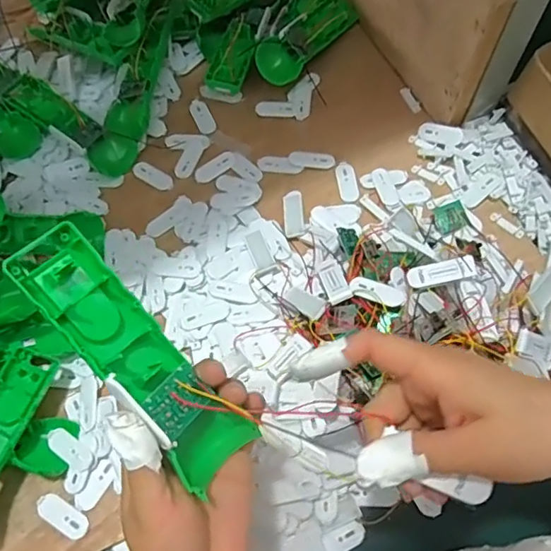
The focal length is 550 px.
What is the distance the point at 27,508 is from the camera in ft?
1.525

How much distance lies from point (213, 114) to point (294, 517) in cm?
42.3

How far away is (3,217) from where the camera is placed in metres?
0.524

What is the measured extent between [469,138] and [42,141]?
45.2 centimetres

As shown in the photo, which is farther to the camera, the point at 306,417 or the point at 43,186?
the point at 43,186

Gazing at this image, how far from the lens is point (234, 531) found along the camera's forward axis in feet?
1.041

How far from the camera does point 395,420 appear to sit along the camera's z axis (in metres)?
0.292

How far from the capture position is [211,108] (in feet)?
2.021

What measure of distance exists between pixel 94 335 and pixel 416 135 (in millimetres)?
429

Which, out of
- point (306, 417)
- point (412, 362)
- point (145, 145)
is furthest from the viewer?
point (145, 145)

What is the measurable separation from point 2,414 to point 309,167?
0.375 metres

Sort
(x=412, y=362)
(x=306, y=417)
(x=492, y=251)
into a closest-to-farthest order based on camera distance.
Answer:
(x=412, y=362), (x=306, y=417), (x=492, y=251)

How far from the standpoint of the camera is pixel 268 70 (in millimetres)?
579

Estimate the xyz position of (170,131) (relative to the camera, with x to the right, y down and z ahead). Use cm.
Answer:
(-11.6, -15.9, 60.5)

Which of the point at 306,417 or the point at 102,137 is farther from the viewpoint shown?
the point at 102,137

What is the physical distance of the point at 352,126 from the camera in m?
0.604

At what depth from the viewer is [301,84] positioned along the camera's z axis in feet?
2.008

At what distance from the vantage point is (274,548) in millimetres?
449

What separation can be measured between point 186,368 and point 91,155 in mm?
361

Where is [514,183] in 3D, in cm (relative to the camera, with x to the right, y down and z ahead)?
(24.4, -9.4, 55.7)

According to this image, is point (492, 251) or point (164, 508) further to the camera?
point (492, 251)

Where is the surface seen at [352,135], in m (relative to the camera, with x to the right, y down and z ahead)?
(0.085, -0.154, 0.603)

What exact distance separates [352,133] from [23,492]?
47.6 centimetres
